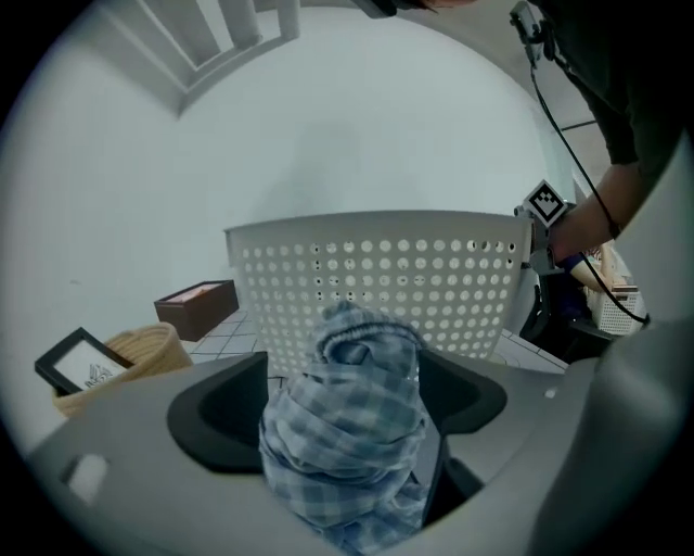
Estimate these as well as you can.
What is the depth value of the white perforated plastic basket at pixel (370,273) (inches)? Leave out the unit.

6

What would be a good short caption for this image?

Gripper holding fabric by a laundry basket

Which is closer to the camera if you compare point (405,232) and point (226,169)?

point (405,232)

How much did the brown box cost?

The photo can't show its price.

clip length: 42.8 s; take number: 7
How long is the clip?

42.8 s

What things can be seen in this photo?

There is a bundle of checked fabric in a gripper, a pale basket with holes, a woven basket, a black-framed picture, a brown box and part of a person.

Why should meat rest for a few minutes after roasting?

Resting helps the meat keep more of its juices when it is sliced.

